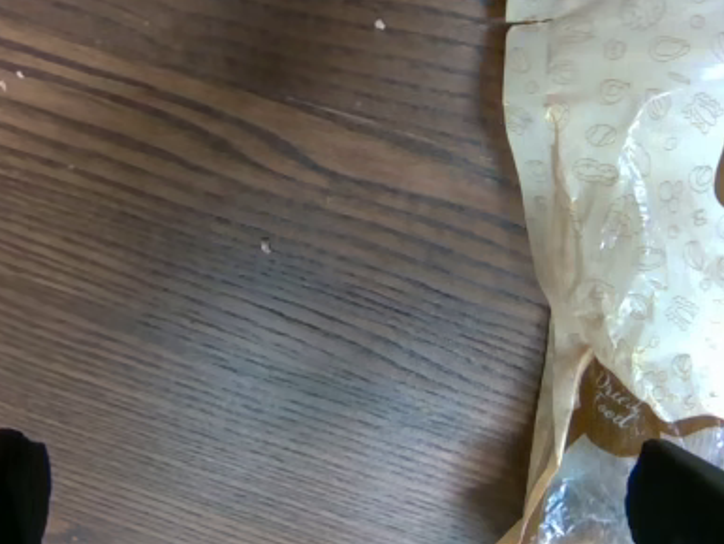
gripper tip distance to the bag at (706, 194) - 9.0 cm
